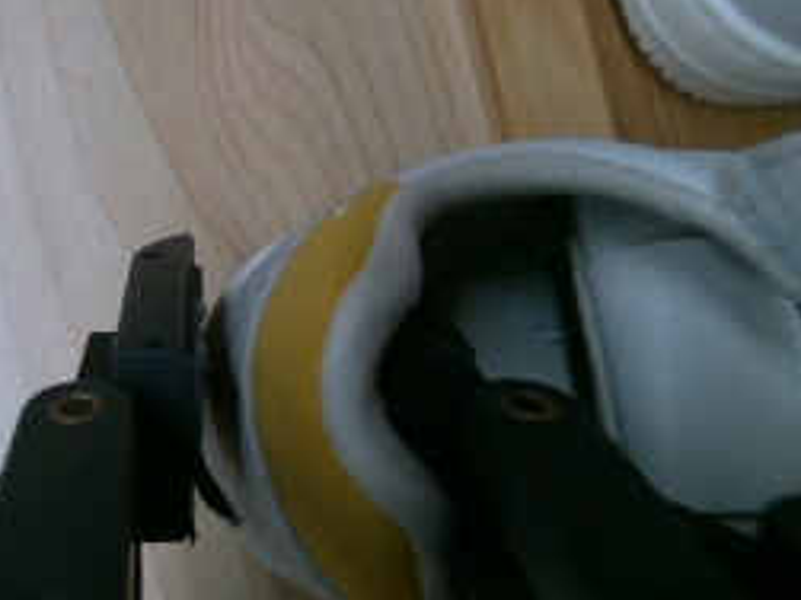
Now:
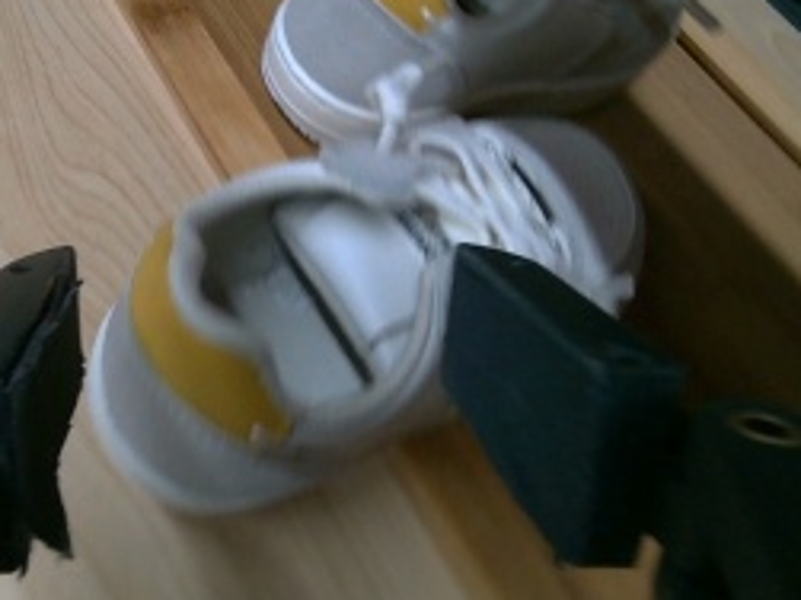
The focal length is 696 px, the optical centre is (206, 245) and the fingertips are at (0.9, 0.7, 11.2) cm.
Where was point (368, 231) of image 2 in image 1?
[732, 310]
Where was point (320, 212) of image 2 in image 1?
[655, 243]
